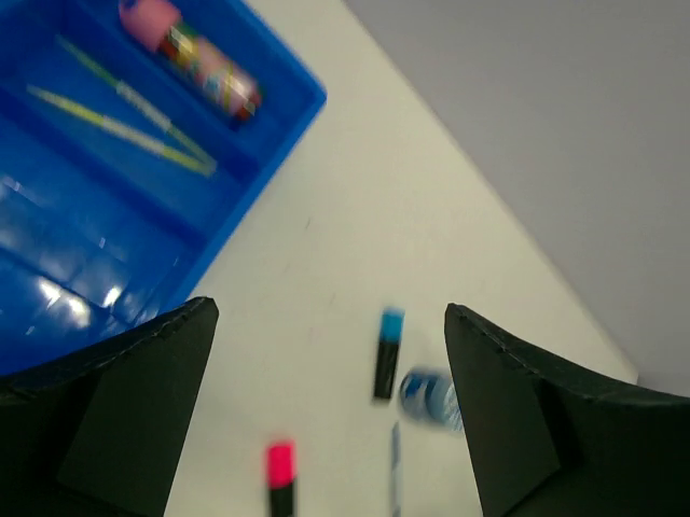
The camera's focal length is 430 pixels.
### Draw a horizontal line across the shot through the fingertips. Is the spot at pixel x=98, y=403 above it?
No

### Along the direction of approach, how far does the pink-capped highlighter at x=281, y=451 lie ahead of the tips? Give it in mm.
Roughly 31 millimetres

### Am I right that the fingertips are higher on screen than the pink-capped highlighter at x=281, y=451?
Yes

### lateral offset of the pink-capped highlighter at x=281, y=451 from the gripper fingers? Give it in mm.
Left 53 millimetres

